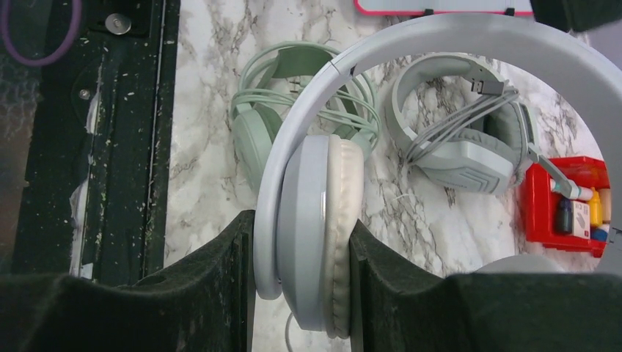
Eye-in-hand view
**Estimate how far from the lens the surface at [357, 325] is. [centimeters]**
11.1 centimeters.

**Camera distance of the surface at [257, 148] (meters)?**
0.311 meters.

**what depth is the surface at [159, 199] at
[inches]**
14.7 inches.

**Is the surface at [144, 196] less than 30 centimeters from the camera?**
No.

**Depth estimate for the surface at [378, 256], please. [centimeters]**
9.1 centimeters.

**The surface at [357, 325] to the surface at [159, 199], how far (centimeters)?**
32.9 centimeters.

